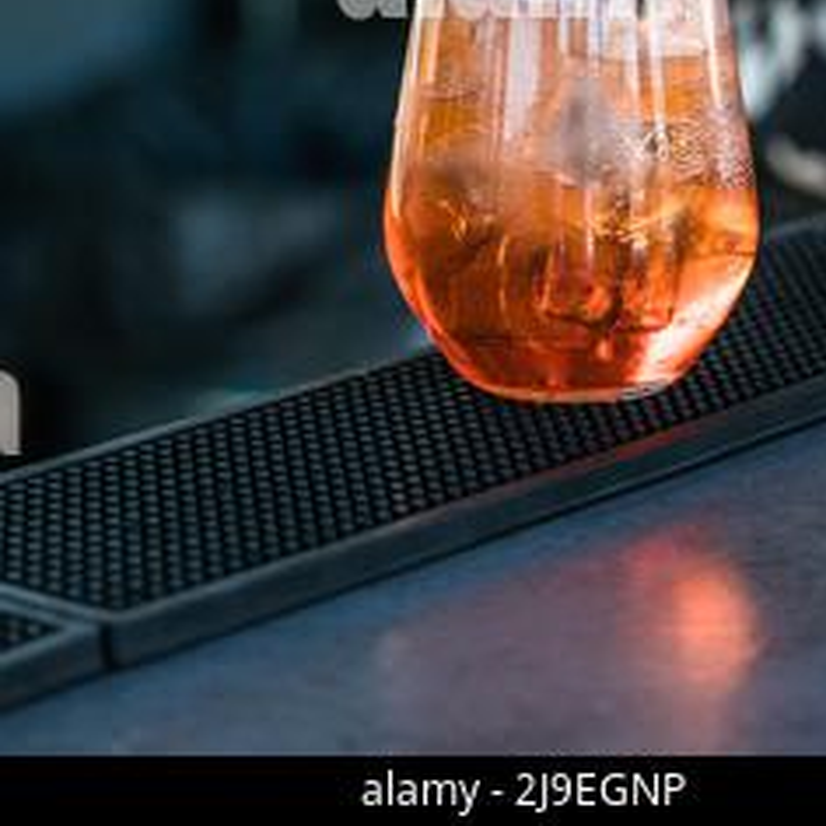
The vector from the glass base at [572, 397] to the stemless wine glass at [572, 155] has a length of 7.8 cm.
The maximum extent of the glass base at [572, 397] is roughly 5.1 cm.
